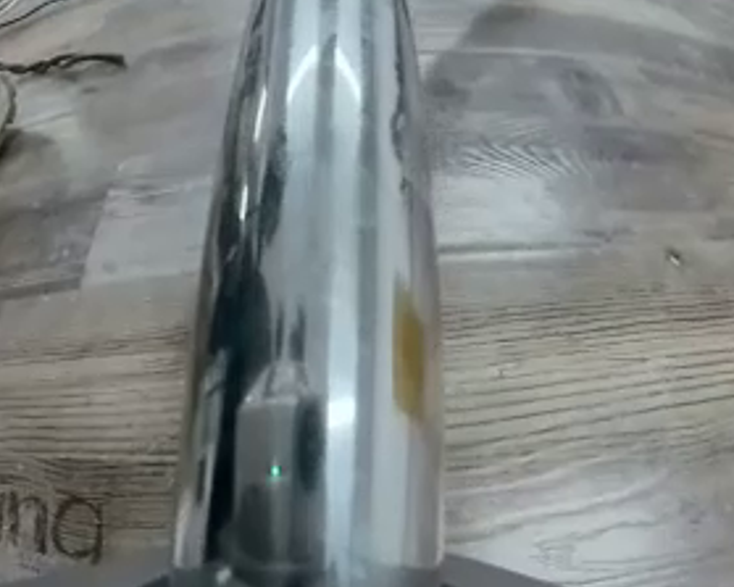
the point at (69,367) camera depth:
16 centimetres
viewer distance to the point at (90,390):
15 centimetres
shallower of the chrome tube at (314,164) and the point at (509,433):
the chrome tube at (314,164)
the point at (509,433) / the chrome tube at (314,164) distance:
12 centimetres
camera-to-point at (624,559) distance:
12 centimetres
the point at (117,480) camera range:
13 centimetres
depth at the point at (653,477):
14 centimetres
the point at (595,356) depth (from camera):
17 centimetres
